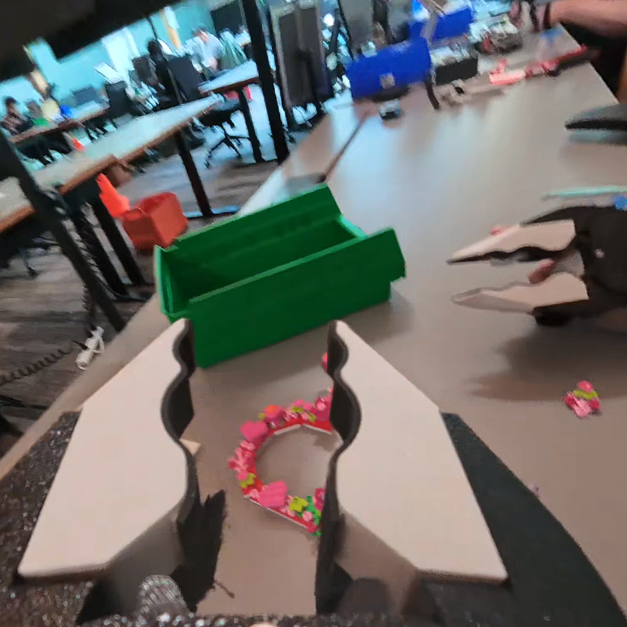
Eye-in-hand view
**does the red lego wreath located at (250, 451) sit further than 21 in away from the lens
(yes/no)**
No.

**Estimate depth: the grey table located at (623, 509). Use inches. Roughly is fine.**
12 in.

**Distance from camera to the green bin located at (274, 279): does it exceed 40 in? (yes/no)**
No.

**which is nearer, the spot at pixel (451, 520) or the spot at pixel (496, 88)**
The spot at pixel (451, 520).

